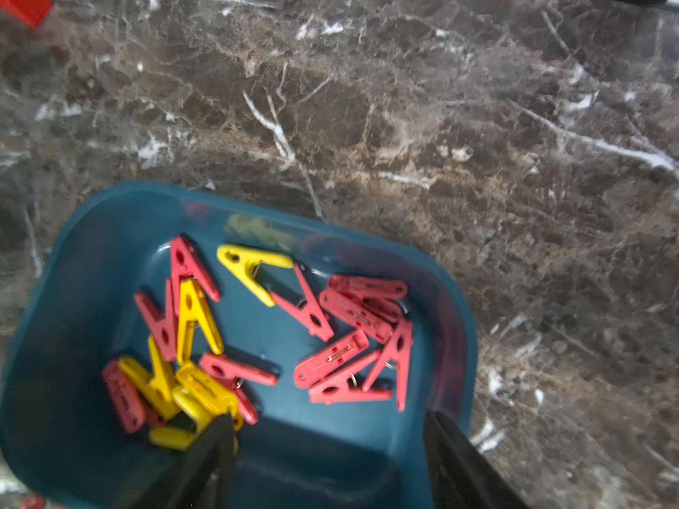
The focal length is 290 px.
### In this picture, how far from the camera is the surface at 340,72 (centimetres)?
25.9 cm.

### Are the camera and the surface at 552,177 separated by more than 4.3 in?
Yes.

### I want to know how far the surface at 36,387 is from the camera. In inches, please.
6.2 in.

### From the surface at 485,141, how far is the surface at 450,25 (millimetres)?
110 mm.

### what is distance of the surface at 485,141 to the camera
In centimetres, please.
24.4 cm.

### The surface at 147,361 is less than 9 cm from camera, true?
No.

